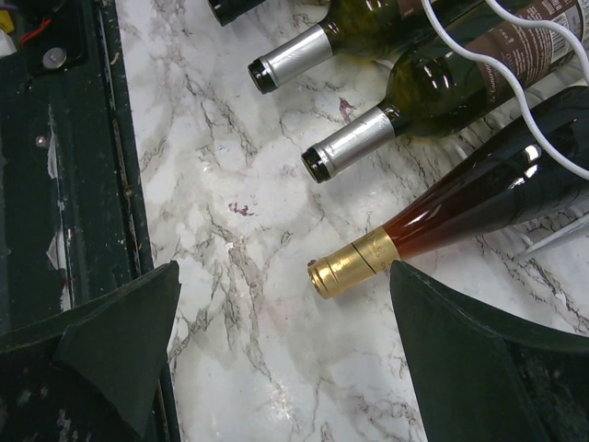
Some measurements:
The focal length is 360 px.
Given 200 millimetres, is the gold capsule @ (357,263) nearer the camera than that? Write 1 for yes and 0 for no. 0
Is point (155,145) nearer to the point the photo was taken from than point (457,319)? Write 1 for yes and 0 for no. 0
Is point (482,295) nearer than 120 millimetres to the camera or not? Write 1 for yes and 0 for no. 0
Can you tell me whether point (405,101) or point (513,405) is closer to the camera? For point (405,101) versus point (513,405), closer to the camera is point (513,405).
What's the camera depth reading for point (325,208)? A rough figure will do. In this image, the depth of point (325,208) is roughly 313 millimetres.
Estimate the camera's range to point (234,354). A rough figure will do. The picture puts point (234,354) at a depth of 293 millimetres.
